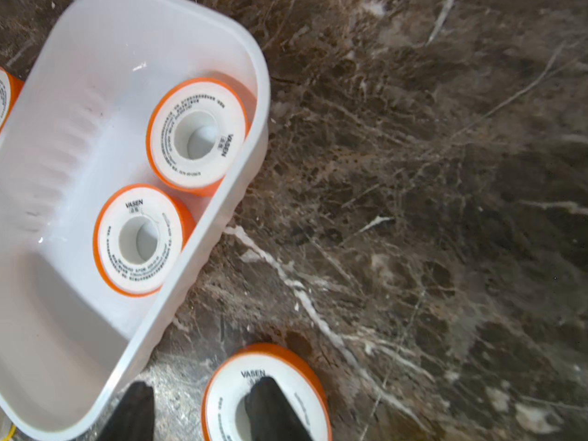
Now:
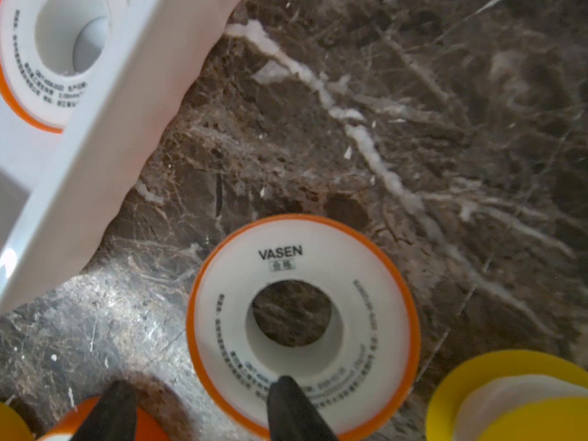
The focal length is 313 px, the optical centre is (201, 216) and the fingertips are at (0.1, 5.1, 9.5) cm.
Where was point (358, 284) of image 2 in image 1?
[298, 397]
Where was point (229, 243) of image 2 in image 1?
[226, 365]
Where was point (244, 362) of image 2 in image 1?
out of view
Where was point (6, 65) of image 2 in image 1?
[102, 255]
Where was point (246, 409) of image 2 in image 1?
out of view
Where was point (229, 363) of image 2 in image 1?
out of view
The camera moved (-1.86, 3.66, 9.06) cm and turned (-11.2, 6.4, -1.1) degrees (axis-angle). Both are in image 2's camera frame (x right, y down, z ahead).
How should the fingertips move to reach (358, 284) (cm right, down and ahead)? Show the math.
Match in image 1: (298, 397)
Lens distortion: small
With the camera's turn undone = (298, 397) rotated by (11.2, -6.4, 1.1) degrees = (252, 321)
Shift in x = 252 - 358 = -106 px
Pixels from centre = 252 - 201 = 51 px
Depth = (focal length * move right - pixels from centre * move ahead) / shift = (313 * (-1.86) - 51 * 9.06) / (-106) = (-582.18 - 462.06) / (-106) = -1044.24 / (-106) = 9.9 cm
Right of the camera: about 5.0 cm
Down from the camera: about 2.0 cm
Offset = (right, down, depth) - fingertips = (5.0, 2.0, 9.9) - (0.1, 5.1, 9.5) = (4.9, -3.1, 0.4) cm
Between the fingers? no
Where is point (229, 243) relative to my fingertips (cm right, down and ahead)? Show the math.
Match in image 1: (226, 365)
Lens distortion: small, but non-square pixels can throw off triangulation
Depth by eye: about 10.6 cm
Right of the camera = (x - centre x) * depth / focal length = (229 - 201) * 10.6 / 313 = 0.9 cm
Down from the camera = (y - centre y) * depth / focal length = (243 - 216) * 10.6 / 313 = 0.9 cm
Offset = (right, down, depth) - fingertips = (0.9, 0.9, 10.6) - (0.1, 5.1, 9.5) = (0.8, -4.2, 1.1) cm
Between the fingers? no
